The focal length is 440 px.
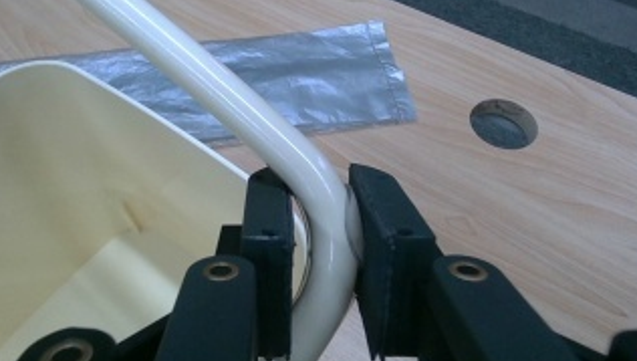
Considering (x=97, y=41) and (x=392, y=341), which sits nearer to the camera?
(x=392, y=341)

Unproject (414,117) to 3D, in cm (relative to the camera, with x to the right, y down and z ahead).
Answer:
(7.3, -4.9, 34.7)

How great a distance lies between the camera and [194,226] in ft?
0.769

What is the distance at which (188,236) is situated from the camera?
25.6 centimetres

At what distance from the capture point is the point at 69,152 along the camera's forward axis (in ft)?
0.690

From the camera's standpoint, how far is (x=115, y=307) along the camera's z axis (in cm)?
25.8

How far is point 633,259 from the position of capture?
11.52 inches

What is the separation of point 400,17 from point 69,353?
16.25 inches

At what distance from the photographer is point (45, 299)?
0.838 feet

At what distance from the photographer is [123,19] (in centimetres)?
9.0

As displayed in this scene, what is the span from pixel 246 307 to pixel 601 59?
4.764ft

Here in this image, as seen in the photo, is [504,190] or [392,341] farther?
[504,190]

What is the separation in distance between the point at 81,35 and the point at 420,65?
0.311 meters

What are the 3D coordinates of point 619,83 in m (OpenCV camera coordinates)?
(0.776, -0.251, 1.197)

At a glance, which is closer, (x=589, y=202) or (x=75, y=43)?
(x=589, y=202)

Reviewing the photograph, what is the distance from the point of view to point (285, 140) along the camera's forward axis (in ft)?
0.297

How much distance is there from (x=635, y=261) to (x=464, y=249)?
0.342 ft

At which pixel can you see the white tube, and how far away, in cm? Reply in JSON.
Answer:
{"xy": [297, 160], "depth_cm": 9.0}
